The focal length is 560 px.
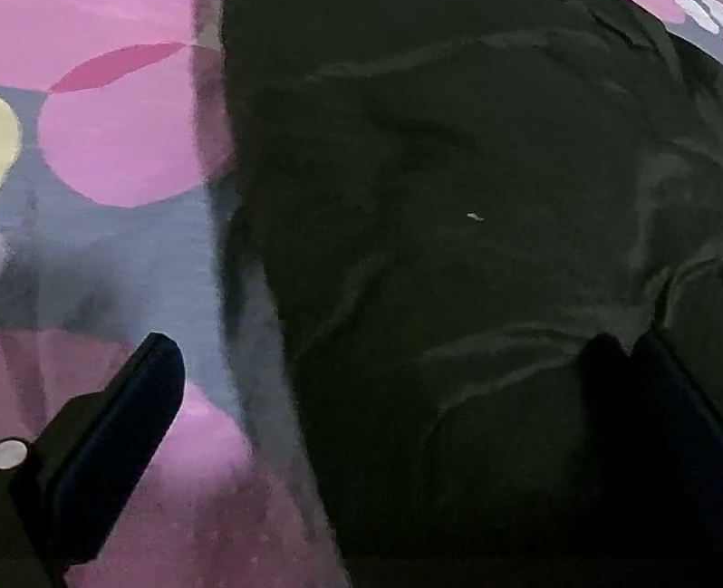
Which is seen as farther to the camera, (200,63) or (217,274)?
(200,63)

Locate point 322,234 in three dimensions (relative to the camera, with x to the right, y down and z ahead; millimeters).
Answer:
(-9, -14, 129)

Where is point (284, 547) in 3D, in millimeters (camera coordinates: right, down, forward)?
(-23, 73, 147)

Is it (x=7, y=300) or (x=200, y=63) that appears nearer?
(x=7, y=300)

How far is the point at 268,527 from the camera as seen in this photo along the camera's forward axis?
0.490 feet

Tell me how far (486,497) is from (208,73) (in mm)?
236

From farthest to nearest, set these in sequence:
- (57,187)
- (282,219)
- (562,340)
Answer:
1. (57,187)
2. (282,219)
3. (562,340)

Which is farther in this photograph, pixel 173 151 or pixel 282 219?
pixel 173 151

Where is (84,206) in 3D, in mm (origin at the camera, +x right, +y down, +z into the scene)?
(-106, -29, 192)

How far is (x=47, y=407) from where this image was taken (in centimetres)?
15.0

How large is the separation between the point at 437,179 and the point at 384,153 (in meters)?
0.02

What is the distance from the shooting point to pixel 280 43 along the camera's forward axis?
0.545 feet

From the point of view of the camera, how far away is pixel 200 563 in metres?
0.14

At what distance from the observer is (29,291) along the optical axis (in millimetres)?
167

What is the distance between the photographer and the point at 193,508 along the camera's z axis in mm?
147

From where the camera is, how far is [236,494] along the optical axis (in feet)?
0.50

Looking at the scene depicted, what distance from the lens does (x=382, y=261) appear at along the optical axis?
11.9 centimetres

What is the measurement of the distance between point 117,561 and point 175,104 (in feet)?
0.63

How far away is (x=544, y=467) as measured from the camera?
0.312 ft

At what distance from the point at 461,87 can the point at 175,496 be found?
144 millimetres

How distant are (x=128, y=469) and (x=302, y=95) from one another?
11.1cm

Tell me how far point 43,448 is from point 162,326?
0.10m

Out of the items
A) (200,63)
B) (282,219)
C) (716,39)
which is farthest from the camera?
(716,39)
